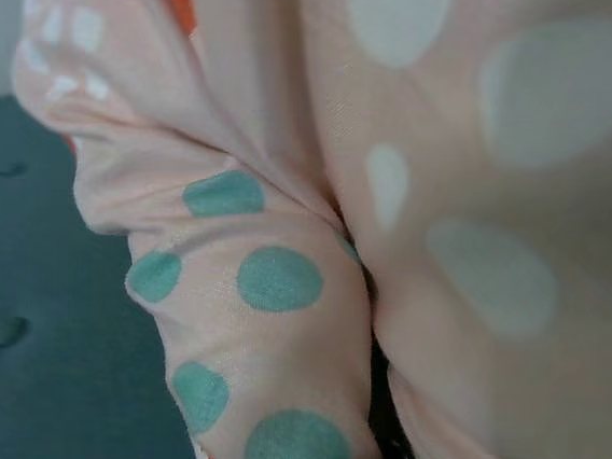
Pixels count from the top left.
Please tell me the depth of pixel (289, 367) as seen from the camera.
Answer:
around 7.0 centimeters
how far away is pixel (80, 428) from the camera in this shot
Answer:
around 18.0 centimeters
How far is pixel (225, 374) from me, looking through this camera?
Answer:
around 7.2 centimeters
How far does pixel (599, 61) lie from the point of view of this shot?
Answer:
around 9.5 centimeters
